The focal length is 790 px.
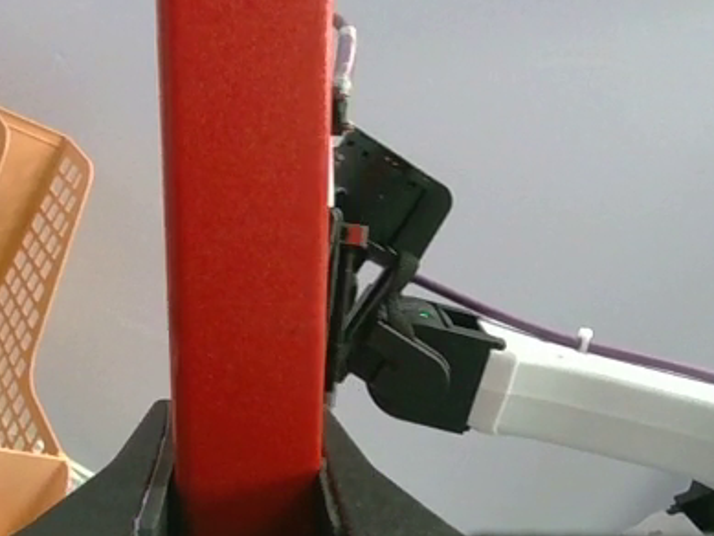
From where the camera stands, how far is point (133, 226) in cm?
80.1

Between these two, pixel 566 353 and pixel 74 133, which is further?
pixel 74 133

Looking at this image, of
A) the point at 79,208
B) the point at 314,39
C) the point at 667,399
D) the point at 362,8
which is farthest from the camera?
the point at 362,8

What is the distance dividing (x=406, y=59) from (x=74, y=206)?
1.114 ft

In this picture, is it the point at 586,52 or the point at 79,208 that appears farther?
the point at 586,52

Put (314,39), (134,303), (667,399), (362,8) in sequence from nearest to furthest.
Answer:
(314,39)
(667,399)
(362,8)
(134,303)

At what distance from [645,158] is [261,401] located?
753 millimetres

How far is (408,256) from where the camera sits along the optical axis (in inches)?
17.04

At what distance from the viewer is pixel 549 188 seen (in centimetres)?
78.6

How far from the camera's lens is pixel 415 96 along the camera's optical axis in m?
0.77

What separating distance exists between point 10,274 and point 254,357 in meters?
0.73

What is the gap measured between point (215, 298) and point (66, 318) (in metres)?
0.78

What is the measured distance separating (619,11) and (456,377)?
1.543 feet

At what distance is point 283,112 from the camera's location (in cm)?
8.4

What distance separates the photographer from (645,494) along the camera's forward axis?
84.3 centimetres

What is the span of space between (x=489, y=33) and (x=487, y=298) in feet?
0.82

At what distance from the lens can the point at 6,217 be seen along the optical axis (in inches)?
28.91

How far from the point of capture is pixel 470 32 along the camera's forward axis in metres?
0.76

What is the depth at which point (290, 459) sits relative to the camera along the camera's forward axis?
96mm

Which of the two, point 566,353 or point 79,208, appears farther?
point 79,208

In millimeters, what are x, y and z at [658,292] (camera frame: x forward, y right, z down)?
(802, 287, 25)

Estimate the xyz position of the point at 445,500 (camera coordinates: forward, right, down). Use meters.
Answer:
(0.843, 0.091, 0.247)

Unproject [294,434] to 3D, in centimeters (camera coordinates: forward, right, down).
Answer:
(9.6, -0.8, 2.0)
